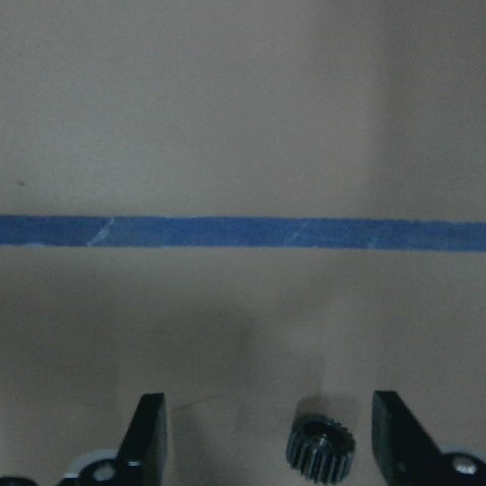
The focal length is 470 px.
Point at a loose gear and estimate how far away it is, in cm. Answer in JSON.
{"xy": [319, 450], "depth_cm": 15.4}
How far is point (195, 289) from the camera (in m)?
0.155
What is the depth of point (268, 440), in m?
0.169
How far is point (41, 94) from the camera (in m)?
0.141
